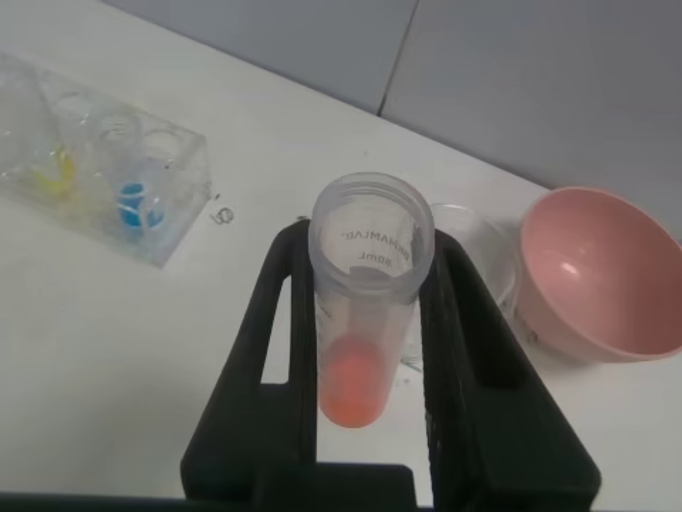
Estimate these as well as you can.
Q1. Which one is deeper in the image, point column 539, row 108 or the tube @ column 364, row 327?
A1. Point column 539, row 108.

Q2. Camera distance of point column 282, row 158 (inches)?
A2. About 17.4 inches.

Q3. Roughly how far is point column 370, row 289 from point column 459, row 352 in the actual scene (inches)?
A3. About 1.1 inches.

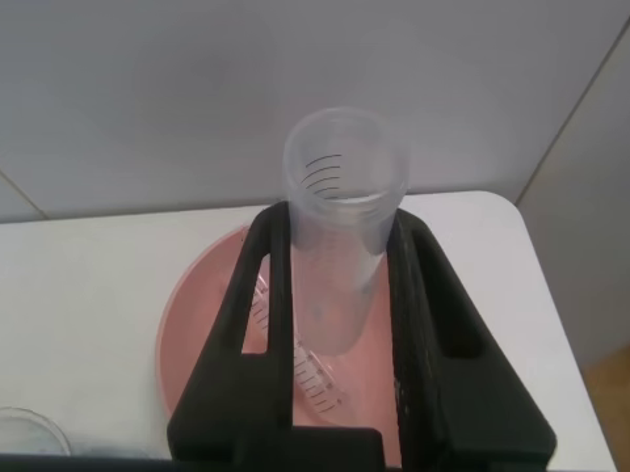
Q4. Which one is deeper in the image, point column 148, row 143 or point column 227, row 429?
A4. Point column 148, row 143.

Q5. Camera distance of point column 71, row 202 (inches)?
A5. About 13.2 inches.

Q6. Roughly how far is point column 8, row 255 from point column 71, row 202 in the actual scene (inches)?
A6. About 2.6 inches.

